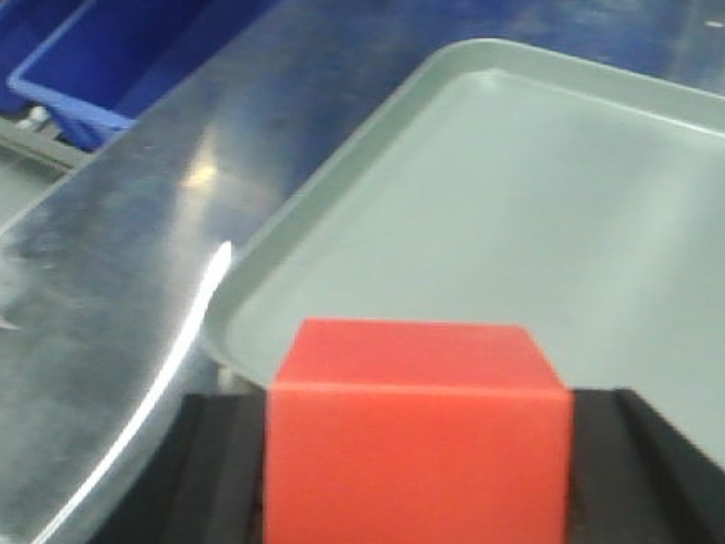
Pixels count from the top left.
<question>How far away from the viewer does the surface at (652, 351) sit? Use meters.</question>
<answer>0.32 m</answer>
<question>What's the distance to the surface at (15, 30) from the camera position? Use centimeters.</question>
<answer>130 cm</answer>
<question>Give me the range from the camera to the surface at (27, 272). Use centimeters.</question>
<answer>40 cm</answer>
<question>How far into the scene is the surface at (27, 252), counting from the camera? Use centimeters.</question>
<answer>41 cm</answer>
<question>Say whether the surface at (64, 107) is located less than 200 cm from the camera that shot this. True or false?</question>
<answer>true</answer>
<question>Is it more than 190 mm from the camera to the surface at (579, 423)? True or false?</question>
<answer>false</answer>
